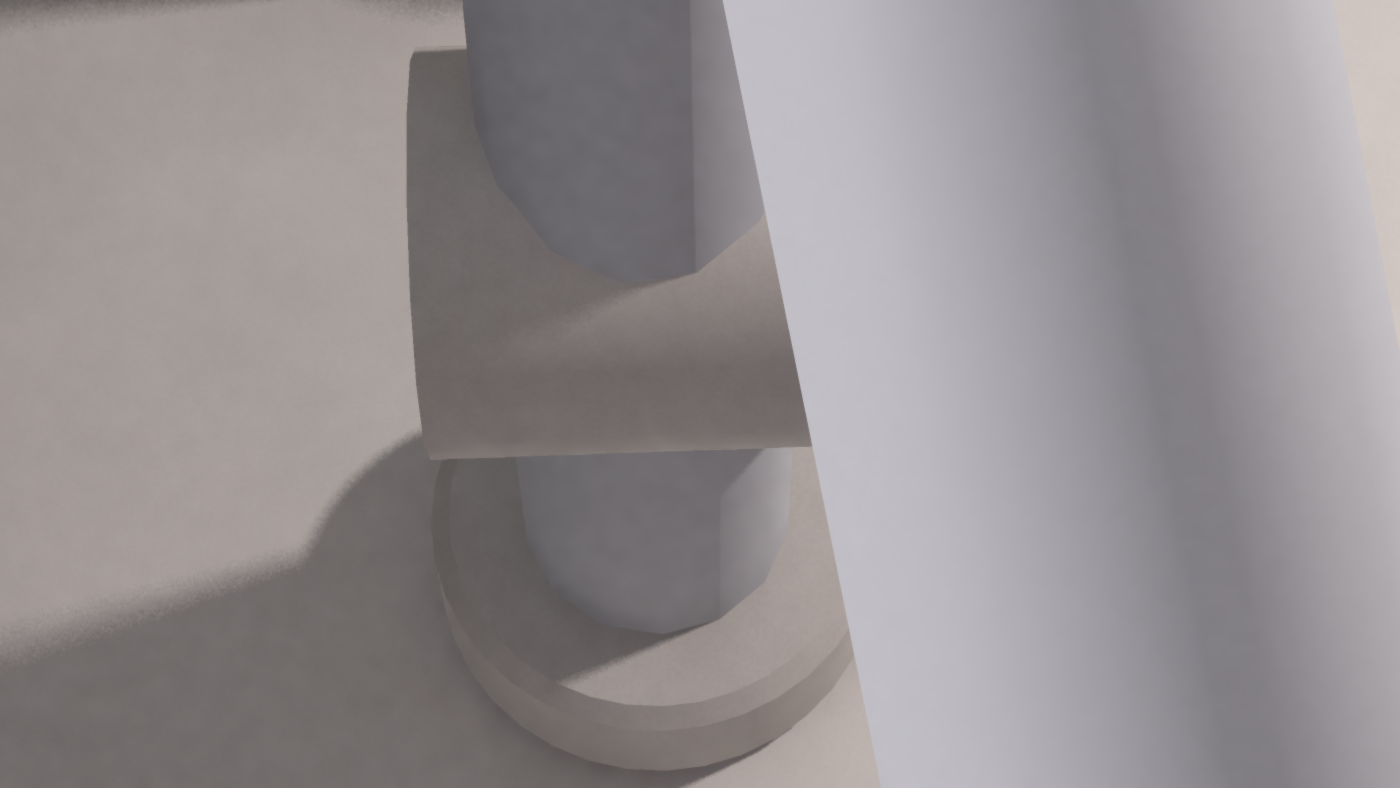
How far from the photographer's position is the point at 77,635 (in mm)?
739

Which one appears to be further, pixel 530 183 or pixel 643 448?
pixel 643 448

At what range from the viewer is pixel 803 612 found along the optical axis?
0.703 meters

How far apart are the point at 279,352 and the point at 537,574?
97 millimetres

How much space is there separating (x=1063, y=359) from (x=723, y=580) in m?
0.394

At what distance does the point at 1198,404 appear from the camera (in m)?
0.293

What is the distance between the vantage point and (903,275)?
0.298m

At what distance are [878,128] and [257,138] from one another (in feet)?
1.663

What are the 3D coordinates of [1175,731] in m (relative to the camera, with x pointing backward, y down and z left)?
(-0.294, 0.029, -0.041)

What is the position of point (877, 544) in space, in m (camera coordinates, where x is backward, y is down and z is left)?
(-0.307, 0.014, -0.016)

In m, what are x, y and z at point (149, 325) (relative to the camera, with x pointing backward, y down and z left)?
(-0.769, -0.016, 0.125)

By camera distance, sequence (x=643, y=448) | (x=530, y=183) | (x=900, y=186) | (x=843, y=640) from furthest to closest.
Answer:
(x=843, y=640) → (x=643, y=448) → (x=530, y=183) → (x=900, y=186)

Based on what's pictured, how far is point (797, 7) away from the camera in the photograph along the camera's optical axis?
30.1cm

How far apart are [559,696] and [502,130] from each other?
7.14 inches

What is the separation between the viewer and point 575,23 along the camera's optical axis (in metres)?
0.518

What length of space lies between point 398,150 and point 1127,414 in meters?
0.509

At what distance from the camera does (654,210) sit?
0.550 metres

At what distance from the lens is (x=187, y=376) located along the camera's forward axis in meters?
0.764

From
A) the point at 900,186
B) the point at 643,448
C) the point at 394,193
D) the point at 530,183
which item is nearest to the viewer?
the point at 900,186

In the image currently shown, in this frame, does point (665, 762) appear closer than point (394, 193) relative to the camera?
Yes

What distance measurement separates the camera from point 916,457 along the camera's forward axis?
11.86 inches

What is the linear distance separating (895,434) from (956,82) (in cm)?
3.2
